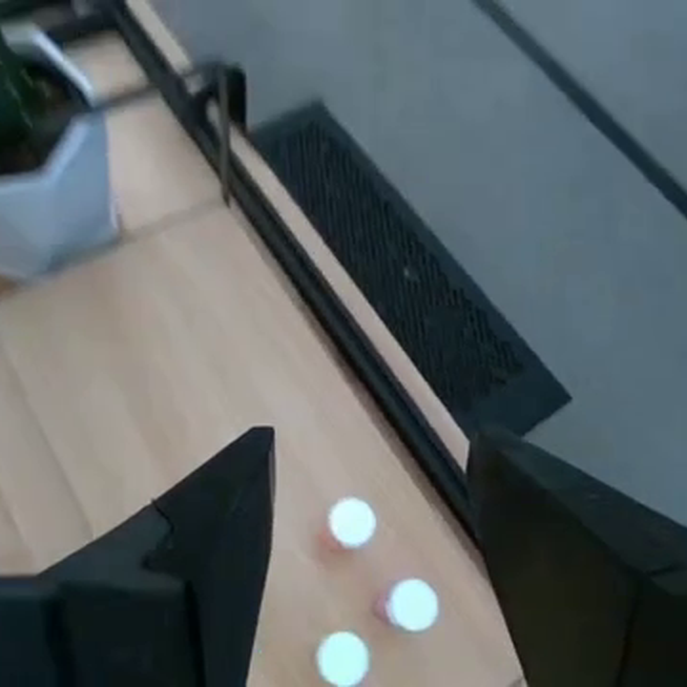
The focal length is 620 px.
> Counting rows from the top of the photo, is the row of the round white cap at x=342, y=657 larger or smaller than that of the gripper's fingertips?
Larger.
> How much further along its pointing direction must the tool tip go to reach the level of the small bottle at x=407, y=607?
~6.5 in.
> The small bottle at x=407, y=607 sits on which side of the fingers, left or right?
Right.
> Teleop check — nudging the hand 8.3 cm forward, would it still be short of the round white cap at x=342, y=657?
Yes.
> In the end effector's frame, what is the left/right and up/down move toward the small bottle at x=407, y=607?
1.6 in right and 7.6 in down.
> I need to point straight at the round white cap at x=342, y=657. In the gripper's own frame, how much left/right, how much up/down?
0.2 in right and 8.2 in down.
